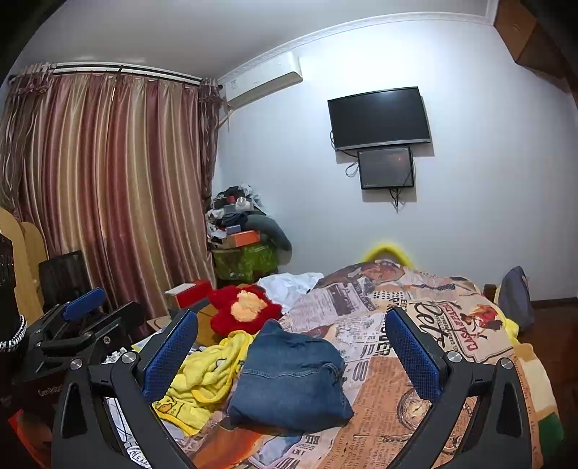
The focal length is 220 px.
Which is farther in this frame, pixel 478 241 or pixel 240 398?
pixel 478 241

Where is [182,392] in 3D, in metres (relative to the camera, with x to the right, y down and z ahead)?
(-0.288, 0.395, 0.438)

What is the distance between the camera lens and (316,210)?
1.868 m

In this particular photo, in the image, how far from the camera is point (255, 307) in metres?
0.827

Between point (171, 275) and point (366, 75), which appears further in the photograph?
point (171, 275)

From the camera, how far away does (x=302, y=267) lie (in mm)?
2061

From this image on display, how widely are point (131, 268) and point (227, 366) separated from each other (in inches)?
54.48

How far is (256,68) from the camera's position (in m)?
1.646

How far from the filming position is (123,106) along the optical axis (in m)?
1.228

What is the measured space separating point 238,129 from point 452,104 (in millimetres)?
2030

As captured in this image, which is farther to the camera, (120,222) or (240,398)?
(120,222)

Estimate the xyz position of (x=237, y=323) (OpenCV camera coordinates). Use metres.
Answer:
(-0.194, 0.291, 0.755)

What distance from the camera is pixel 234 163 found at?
7.273 feet

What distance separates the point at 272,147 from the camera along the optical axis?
1936 millimetres

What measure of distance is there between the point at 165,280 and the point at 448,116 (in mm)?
2536

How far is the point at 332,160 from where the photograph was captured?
1680 millimetres

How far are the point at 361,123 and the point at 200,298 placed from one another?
1649 millimetres

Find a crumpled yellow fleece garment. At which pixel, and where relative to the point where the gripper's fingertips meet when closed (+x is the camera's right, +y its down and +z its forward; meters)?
(206, 379), offset (-0.220, 0.316, 0.338)
